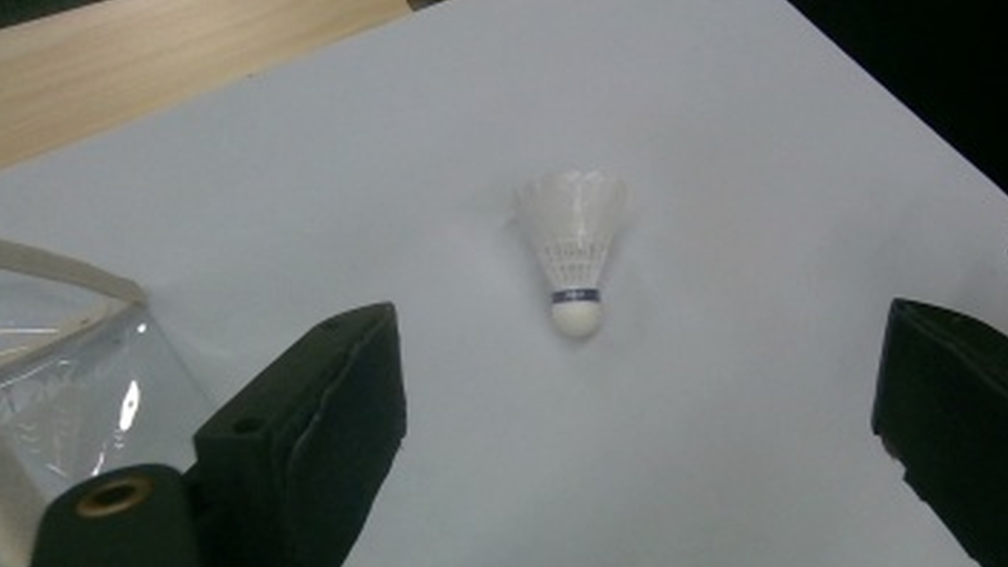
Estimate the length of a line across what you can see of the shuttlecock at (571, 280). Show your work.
Actual span ≈ 8.4 cm
Edge pixels: (571, 173), (571, 339)
Span in pixels = 339 - 173 = 166 px
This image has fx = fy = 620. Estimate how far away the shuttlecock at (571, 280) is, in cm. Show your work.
Distance = focal length · actual span / span in pixels = 620 · 8.4 / 166 = 31.4 cm
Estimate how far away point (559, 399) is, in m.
0.316
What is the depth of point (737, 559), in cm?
30.6
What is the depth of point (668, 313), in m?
0.356
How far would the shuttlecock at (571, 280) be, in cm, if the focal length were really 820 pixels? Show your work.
Distance = focal length · actual span / span in pixels = 820 · 8.4 / 166 = 41.5 cm
